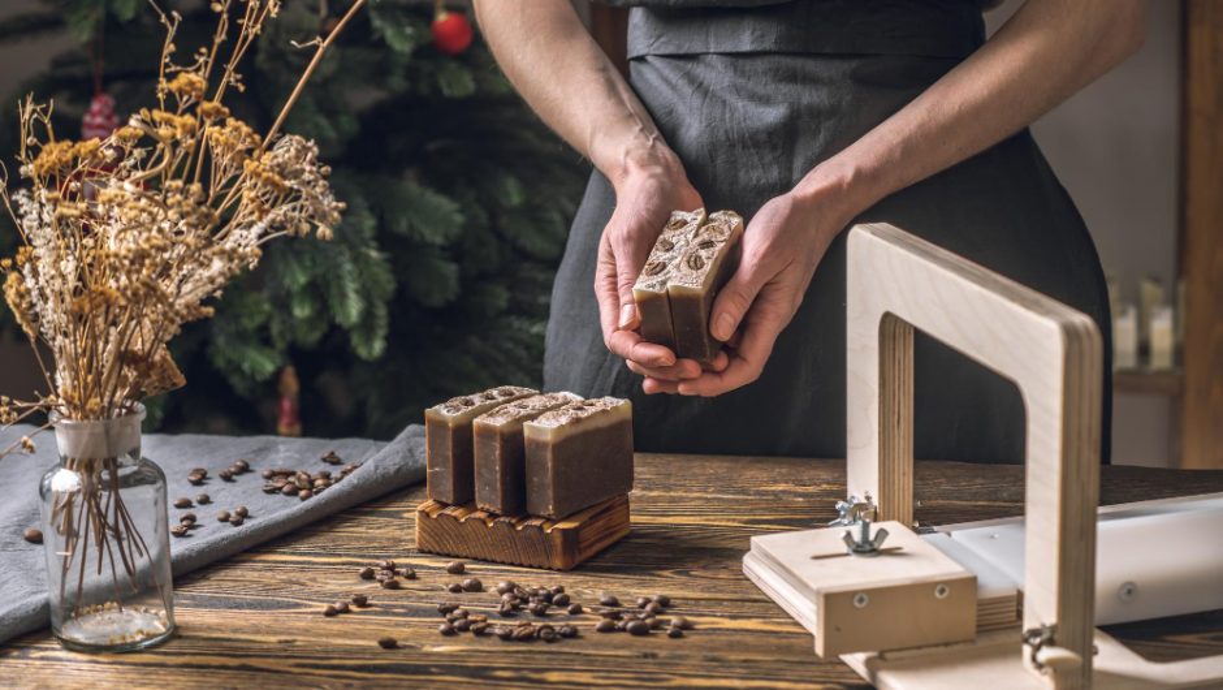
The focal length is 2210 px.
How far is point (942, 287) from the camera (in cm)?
117.8
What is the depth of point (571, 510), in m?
1.329
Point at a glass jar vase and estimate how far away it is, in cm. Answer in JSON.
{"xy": [107, 538], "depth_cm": 122.0}
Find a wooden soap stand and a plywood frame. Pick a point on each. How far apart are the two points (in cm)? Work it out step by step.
Wooden soap stand: at (521, 534), depth: about 131.9 cm
Plywood frame: at (1014, 353), depth: about 111.5 cm
Offset across the image: about 28.0 cm
Depth offset = 131.9 - 111.5 = 20.4 cm
Straight-line distance = sqrt(offset across the image^2 + depth offset^2) = sqrt(28.0^2 + 20.4^2) = 34.6 cm
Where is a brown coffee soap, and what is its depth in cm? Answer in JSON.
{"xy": [703, 284], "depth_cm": 138.3}
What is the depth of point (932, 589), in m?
1.159
